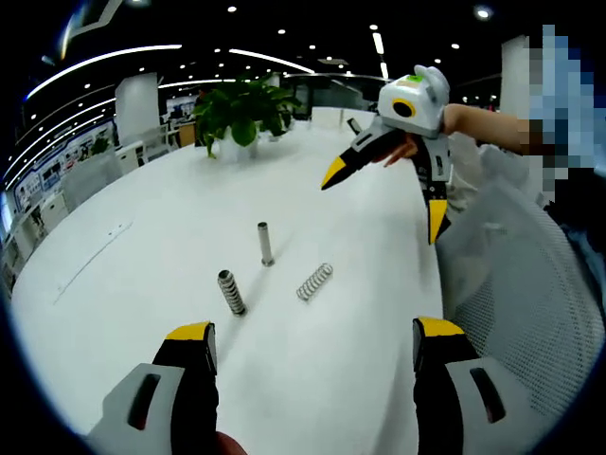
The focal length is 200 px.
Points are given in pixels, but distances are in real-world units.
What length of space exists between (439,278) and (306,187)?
0.33 m

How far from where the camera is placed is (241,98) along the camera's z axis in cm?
44.7

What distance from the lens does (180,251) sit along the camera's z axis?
0.26 meters

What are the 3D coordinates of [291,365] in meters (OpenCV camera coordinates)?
(-0.018, 0.120, 0.150)

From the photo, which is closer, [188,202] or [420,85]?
[420,85]

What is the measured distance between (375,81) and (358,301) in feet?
20.34

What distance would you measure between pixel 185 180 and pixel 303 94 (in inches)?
233.20

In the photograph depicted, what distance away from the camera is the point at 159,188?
18.15 inches

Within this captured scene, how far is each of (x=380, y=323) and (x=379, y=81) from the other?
20.392 feet

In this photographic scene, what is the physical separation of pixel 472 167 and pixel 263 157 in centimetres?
85.0

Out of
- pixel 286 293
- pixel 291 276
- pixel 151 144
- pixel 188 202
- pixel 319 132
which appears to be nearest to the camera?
pixel 286 293

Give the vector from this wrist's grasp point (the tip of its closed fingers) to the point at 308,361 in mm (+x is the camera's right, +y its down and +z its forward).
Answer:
(-7, 59, 39)

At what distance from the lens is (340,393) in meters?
0.13

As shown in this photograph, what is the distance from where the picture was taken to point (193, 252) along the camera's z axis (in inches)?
10.26

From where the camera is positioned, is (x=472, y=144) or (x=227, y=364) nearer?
(x=227, y=364)

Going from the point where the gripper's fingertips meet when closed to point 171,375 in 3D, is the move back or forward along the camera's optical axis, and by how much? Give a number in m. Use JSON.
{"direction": "back", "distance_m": 0.066}

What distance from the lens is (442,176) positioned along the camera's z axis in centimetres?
18.6

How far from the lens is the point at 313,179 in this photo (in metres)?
0.48

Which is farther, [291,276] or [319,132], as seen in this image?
[319,132]

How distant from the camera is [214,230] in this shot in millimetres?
305

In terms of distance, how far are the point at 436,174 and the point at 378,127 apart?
104 millimetres

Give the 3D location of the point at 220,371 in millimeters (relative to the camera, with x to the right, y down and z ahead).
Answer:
(-83, 128, 136)

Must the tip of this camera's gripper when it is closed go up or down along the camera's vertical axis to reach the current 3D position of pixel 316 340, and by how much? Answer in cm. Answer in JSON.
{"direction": "down", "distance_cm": 4.6}

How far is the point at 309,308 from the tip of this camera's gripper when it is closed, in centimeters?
9.0

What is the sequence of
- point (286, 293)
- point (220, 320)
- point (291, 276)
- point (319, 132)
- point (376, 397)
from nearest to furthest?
point (376, 397) → point (220, 320) → point (286, 293) → point (291, 276) → point (319, 132)

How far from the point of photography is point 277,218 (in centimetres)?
33.9

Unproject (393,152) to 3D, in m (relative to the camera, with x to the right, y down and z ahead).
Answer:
(0.118, -0.114, 0.259)
